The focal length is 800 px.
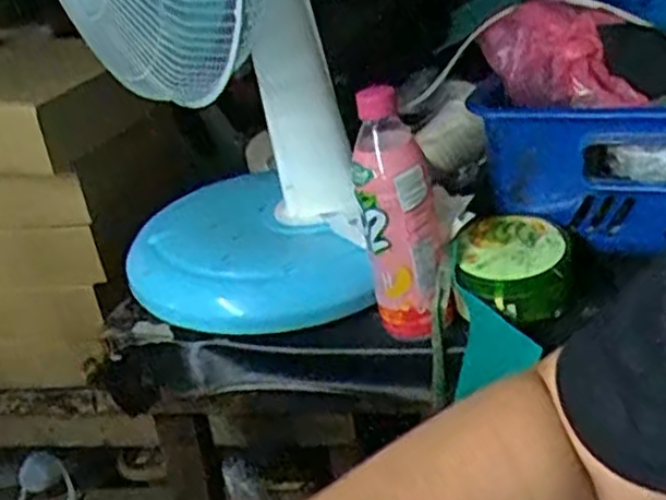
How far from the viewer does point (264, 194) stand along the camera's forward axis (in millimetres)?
839

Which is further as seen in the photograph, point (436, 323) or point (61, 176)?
point (61, 176)

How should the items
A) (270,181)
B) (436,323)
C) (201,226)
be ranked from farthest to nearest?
(270,181) > (201,226) > (436,323)

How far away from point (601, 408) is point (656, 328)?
1.86 inches

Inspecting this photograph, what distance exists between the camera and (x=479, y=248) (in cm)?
66.6

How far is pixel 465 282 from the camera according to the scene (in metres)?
0.640

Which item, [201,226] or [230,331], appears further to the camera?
[201,226]

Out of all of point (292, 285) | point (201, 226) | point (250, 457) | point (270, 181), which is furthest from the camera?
point (250, 457)

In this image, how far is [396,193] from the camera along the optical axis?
0.606 metres

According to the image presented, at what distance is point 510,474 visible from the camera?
0.316 metres

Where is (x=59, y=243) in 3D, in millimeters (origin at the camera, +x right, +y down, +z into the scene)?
(-310, -7, 924)

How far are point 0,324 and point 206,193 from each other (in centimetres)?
30.9

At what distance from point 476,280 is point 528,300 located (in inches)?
1.72

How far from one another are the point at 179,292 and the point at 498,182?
0.300 m

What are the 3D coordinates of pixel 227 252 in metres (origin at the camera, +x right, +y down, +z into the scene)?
(-0.096, 0.002, 0.737)

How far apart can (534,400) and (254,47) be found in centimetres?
37.6

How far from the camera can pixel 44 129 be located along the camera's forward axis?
79.9 cm

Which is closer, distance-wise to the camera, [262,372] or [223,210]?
[262,372]

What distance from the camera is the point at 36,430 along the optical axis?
106.7 centimetres

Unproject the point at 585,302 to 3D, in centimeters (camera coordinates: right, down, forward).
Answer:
(20.4, 4.3, 63.9)

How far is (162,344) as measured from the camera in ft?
2.439

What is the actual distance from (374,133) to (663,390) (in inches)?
13.79

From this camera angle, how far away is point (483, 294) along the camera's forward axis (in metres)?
0.635
